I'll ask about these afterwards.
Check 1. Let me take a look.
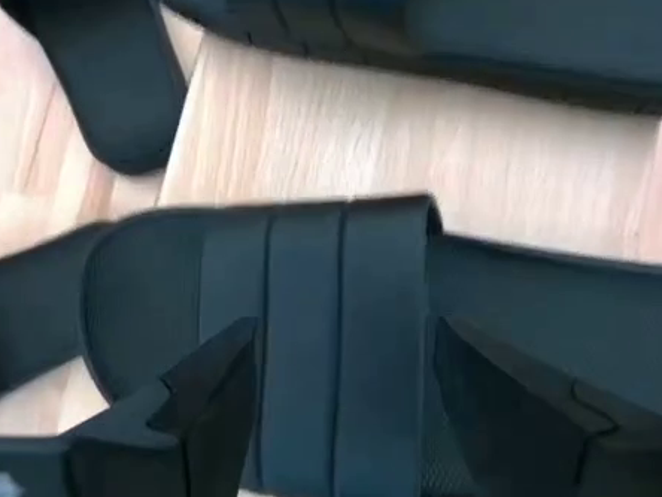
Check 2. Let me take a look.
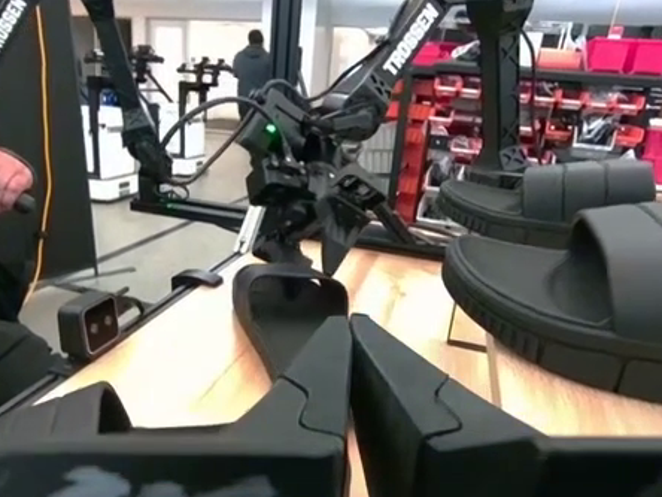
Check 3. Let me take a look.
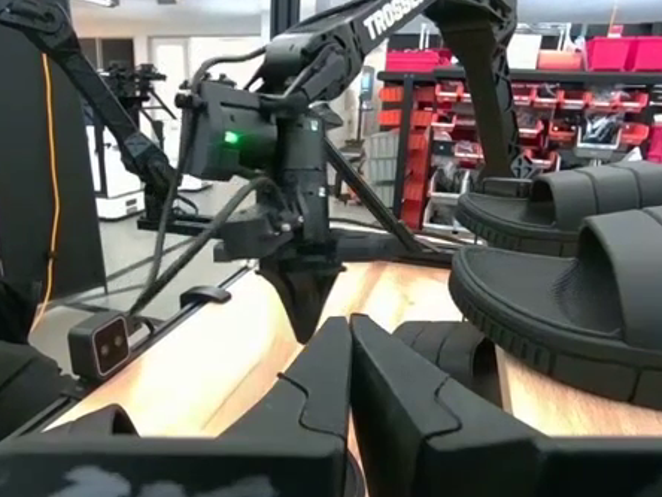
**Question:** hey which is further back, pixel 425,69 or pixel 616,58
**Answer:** pixel 425,69

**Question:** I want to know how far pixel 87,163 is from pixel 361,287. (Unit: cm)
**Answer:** 199.6 cm

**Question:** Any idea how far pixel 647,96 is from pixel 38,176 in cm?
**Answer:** 244.2 cm

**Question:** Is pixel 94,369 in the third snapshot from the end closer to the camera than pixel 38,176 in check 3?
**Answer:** yep

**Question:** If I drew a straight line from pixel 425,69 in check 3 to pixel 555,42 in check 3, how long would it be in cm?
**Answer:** 55.0 cm

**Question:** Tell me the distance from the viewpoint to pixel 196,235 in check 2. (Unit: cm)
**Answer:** 305.3 cm

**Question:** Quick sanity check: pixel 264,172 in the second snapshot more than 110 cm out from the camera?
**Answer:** nope

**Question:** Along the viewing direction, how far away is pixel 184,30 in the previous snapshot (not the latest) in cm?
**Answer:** 456.6 cm

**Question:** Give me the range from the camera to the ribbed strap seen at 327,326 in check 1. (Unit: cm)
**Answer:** 14.8 cm

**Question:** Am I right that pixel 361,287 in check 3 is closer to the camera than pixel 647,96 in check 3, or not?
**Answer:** yep

